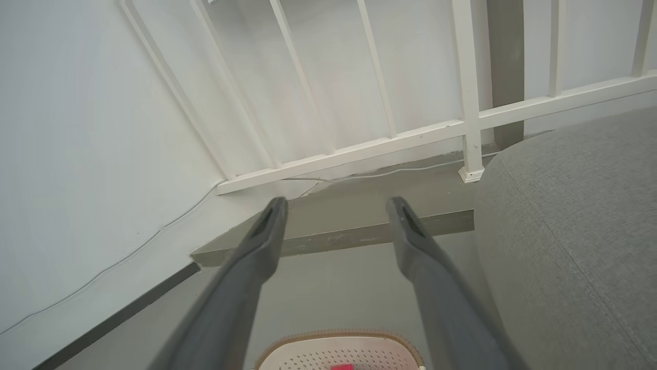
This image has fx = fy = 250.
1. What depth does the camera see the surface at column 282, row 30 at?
Around 596 mm.
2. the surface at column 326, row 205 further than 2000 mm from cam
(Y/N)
N.
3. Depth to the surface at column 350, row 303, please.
I'd say 595 mm.
